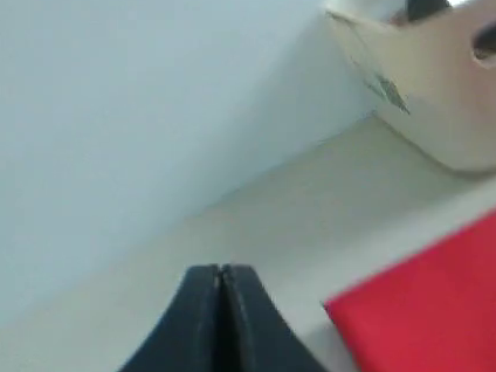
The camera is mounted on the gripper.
Input: The red cloth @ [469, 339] sideways from the fingers: how far?
A. right by 15.1 centimetres B. left by 15.1 centimetres
Output: A
Input: What is the distance between the camera and the red cloth?
A. 17.3 centimetres B. 50.5 centimetres C. 35.3 centimetres D. 24.7 centimetres
Output: C
Input: I'd like to know the vertical offset, gripper frame, from my fingers' line to the red cloth.
A. up by 15.8 centimetres B. down by 15.8 centimetres
Output: B
